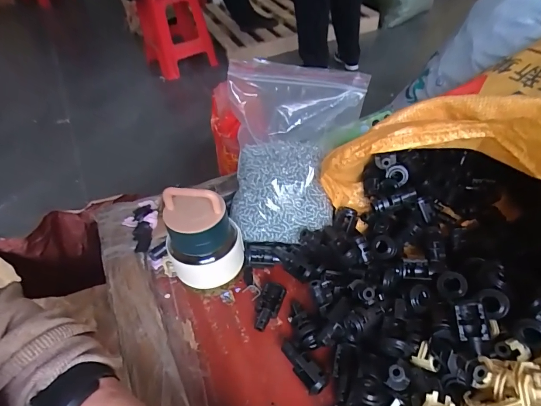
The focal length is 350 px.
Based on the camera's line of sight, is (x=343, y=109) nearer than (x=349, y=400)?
No

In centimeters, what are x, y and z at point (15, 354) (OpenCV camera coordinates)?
(-18.8, 11.3, 26.1)

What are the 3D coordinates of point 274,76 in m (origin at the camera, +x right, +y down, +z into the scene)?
(0.005, -0.136, 0.396)

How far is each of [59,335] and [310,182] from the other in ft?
0.905

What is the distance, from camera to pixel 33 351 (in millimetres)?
263

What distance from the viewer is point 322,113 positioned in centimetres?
43.6

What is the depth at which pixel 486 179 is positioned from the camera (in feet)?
1.553

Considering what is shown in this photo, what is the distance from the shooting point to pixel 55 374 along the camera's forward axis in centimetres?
25.3

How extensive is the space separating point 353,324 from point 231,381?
0.438 ft

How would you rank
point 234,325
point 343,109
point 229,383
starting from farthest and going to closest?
point 343,109, point 234,325, point 229,383

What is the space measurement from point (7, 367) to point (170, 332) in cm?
14.4

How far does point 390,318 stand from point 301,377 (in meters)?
0.103

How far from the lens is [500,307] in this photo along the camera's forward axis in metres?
0.290

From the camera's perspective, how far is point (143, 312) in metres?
0.374

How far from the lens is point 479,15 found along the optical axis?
829 millimetres

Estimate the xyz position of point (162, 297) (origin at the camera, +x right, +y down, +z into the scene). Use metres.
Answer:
(-0.124, 0.111, 0.403)

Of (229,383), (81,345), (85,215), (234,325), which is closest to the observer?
(81,345)

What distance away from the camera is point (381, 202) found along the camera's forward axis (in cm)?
41.0

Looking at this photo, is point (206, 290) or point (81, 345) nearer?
point (81, 345)

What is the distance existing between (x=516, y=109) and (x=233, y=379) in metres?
0.353

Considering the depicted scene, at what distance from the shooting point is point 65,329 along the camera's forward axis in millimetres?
287

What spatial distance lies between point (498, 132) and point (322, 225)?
0.200 metres

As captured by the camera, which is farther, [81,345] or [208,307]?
[208,307]
